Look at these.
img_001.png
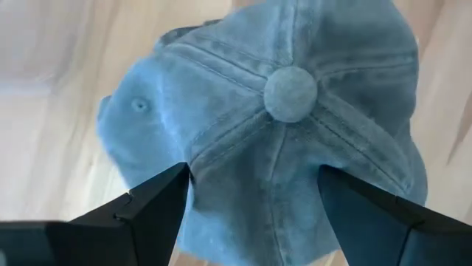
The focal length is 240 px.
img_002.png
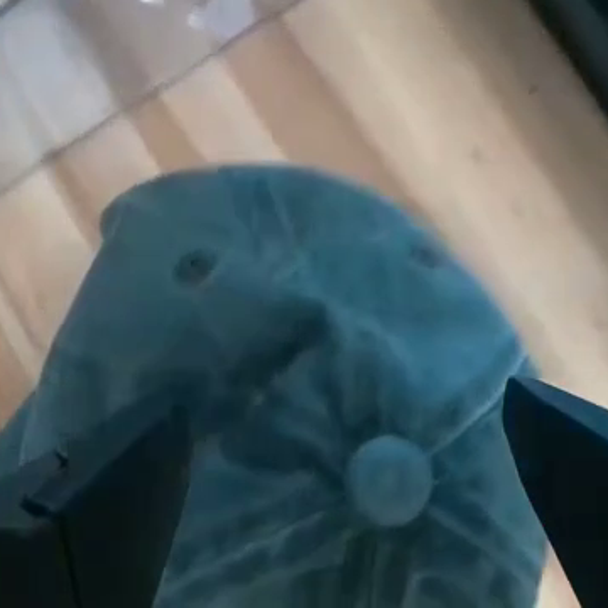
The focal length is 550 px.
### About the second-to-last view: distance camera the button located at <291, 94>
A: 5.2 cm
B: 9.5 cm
B

